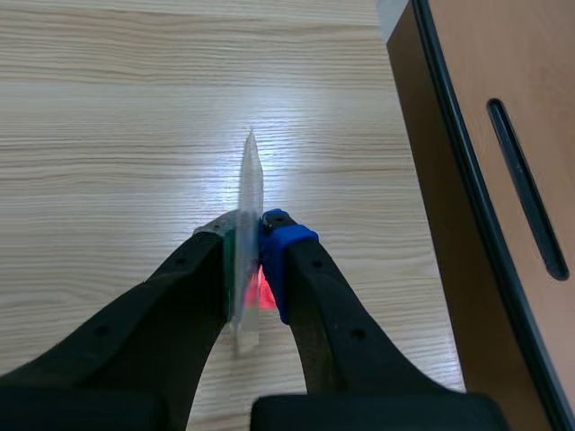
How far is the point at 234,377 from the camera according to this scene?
9.26 inches

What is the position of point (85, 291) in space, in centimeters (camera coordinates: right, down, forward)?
(-13.8, 5.2, 23.2)

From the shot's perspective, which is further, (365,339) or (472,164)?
(472,164)

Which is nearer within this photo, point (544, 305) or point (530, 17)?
point (544, 305)

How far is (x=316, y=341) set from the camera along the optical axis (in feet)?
0.246

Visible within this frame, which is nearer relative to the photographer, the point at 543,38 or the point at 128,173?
the point at 128,173

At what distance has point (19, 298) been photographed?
22.4 cm

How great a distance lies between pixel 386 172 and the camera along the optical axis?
1.017 feet

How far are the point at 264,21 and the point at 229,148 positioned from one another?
148 millimetres

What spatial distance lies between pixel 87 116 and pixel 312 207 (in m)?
0.191

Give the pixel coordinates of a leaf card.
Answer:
[249,175]

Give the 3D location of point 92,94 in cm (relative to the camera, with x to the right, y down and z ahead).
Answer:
(-16.1, -9.6, 28.0)

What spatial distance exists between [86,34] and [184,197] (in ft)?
0.568

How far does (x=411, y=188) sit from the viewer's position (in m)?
0.307

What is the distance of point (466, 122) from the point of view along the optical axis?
345 millimetres

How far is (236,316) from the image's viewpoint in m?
0.117

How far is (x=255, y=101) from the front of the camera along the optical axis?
1.014 ft

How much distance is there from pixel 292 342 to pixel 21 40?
0.323 meters
